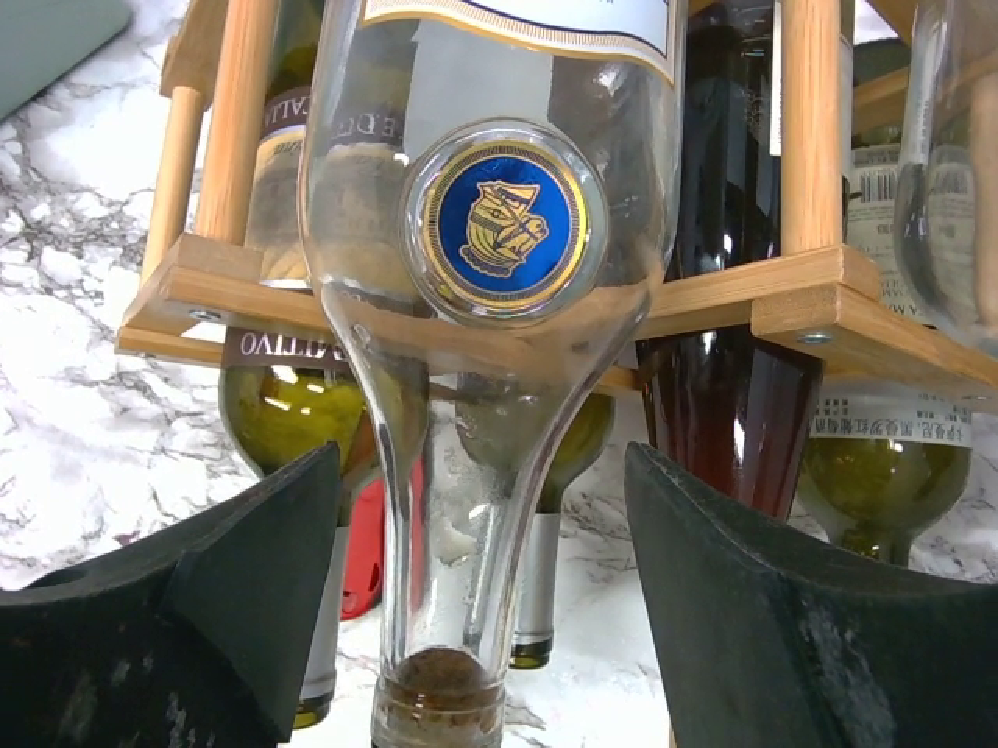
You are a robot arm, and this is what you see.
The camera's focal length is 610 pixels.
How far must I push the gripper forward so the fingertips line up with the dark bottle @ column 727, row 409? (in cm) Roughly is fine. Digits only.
4
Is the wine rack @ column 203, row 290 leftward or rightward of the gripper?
left
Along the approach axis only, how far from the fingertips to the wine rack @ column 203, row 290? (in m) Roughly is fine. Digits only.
0.03
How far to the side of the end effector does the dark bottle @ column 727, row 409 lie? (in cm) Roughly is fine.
8 right
